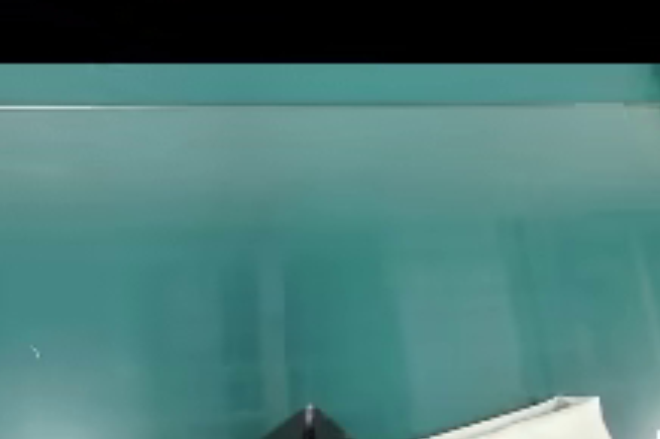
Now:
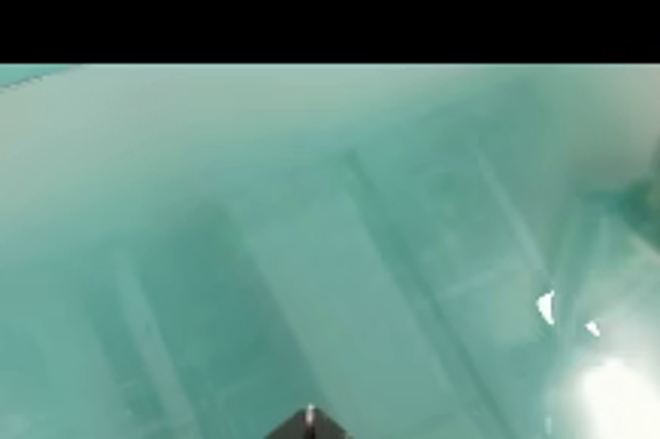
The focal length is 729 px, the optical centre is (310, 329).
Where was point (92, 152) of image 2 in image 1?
[441, 191]
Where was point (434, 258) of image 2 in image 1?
out of view
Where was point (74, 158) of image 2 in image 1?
[425, 192]
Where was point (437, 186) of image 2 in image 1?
out of view
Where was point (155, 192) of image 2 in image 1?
[487, 243]
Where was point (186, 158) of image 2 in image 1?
[520, 221]
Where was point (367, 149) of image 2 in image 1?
out of view
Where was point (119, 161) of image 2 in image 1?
[462, 206]
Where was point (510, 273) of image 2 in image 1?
out of view
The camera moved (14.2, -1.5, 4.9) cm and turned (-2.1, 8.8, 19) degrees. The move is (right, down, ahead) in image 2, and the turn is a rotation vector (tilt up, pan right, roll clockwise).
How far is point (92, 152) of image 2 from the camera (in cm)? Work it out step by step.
In image 1: (441, 191)
Lens distortion: small
With the camera's turn undone = (441, 191) rotated by (2.1, -8.8, -19) degrees = (274, 148)
Shift in x = 274 - 92 = 182 px
Pixels from centre = 274 - 310 = -36 px
Depth = (focal length · move right - pixels from centre · move ahead) / shift = (729 · 14.2 - (-36) · 4.9) / 182 = (10351.8 - (-176.4)) / 182 = 10528.2 / 182 = 57.8 cm
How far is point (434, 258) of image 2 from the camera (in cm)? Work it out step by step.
In image 1: out of view, so can't triangulate
Depth by eye ≈ 59.4 cm
